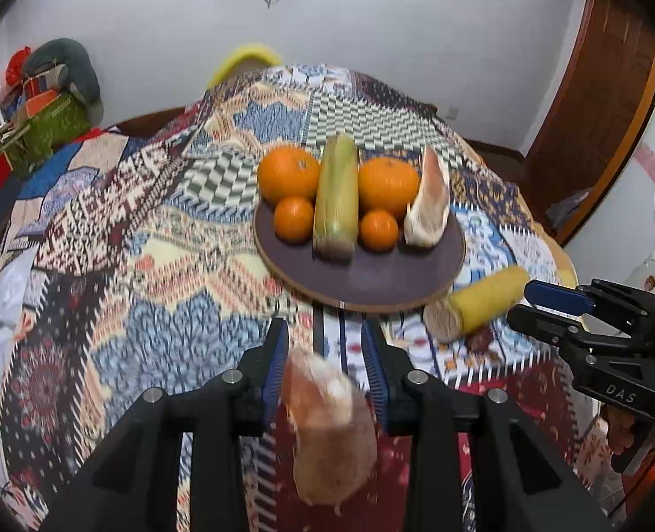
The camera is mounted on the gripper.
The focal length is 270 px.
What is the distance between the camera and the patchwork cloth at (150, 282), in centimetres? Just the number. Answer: 17.4
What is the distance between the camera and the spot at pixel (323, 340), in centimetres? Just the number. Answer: 18.2
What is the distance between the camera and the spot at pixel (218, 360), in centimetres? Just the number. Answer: 15.9
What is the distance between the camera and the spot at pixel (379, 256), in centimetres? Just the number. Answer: 23.3
